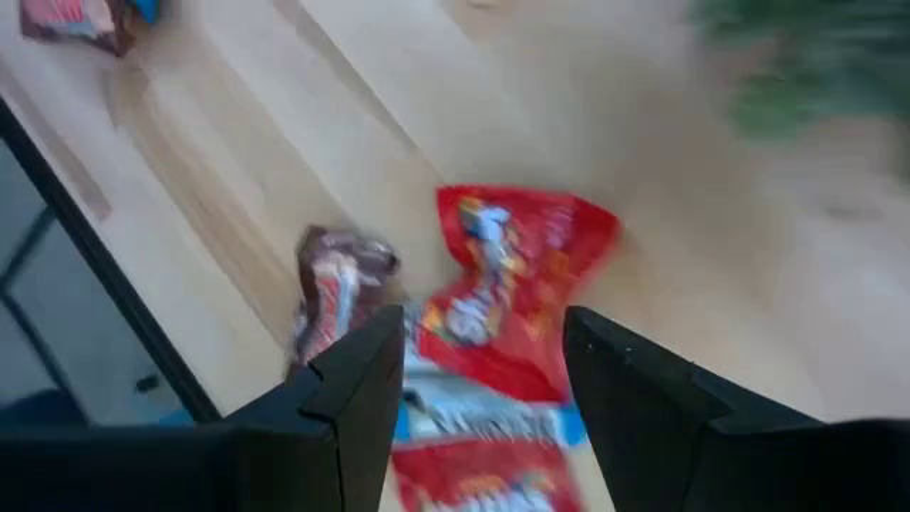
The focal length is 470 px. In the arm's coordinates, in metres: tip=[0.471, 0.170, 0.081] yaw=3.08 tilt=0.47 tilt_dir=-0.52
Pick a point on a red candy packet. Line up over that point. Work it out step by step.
Red candy packet: pixel (529, 236)
Spot straight below the gripper: (556, 278)
Error right in the image: about -0.010 m
Error up in the image: about 0.014 m
Image right, in the arm's axes = (cos(yaw), sin(yaw)) = (cos(3.08), sin(3.08)) = (-0.998, 0.062)
Image up, in the arm's axes = (-sin(yaw), cos(yaw)) = (-0.062, -0.998)
Move = error right * image right + error up * image up = -0.010 * (-0.998, 0.062) + 0.014 * (-0.062, -0.998) = (0.009, -0.015) m
Target = tip + move = (0.471, 0.170) + (0.009, -0.015) = (0.480, 0.155) m
Length of the move = sqrt(0.009^2 + (-0.015)^2) = 0.017 m
Already lined up (within 0.02 m)? 0.017 < 0.02, so yes
